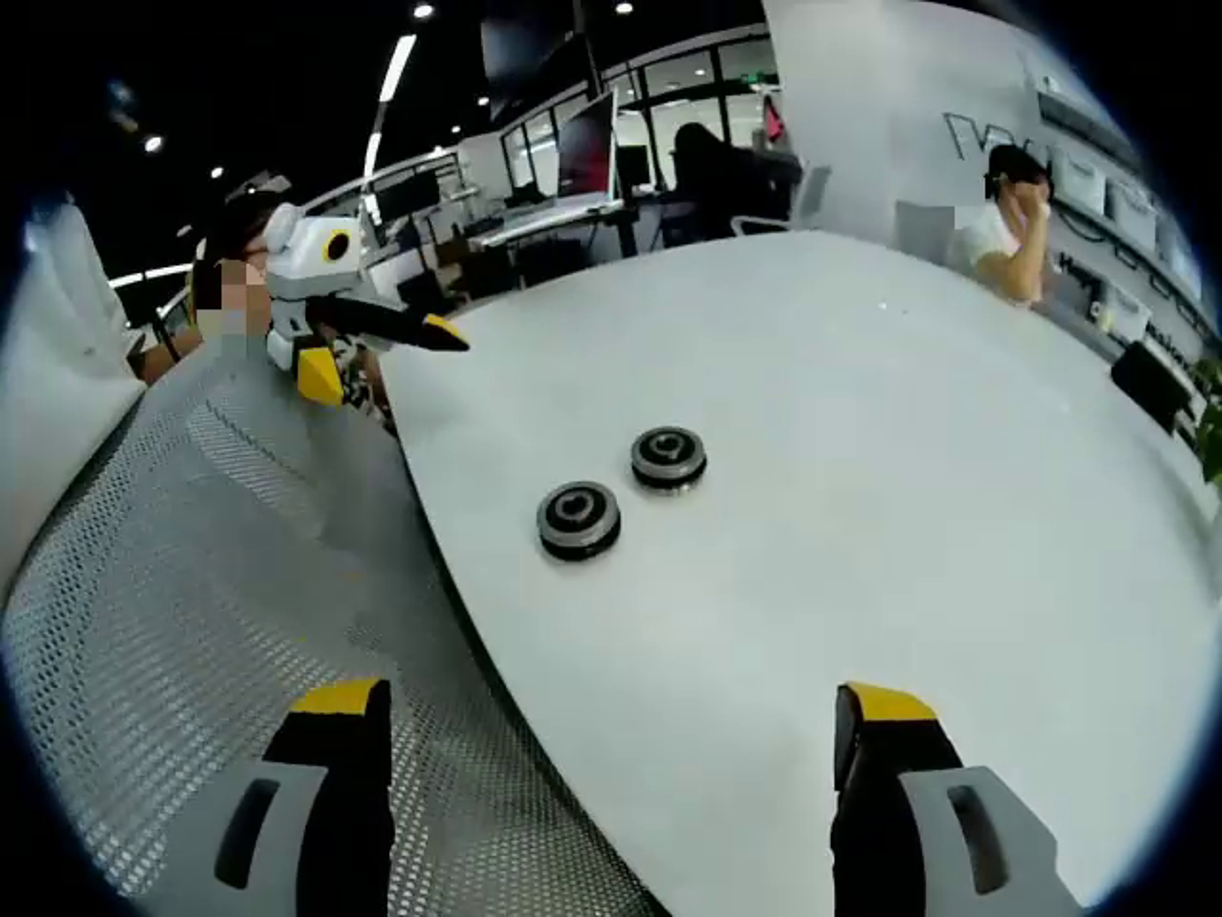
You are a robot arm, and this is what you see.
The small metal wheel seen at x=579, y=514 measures 4 cm across.
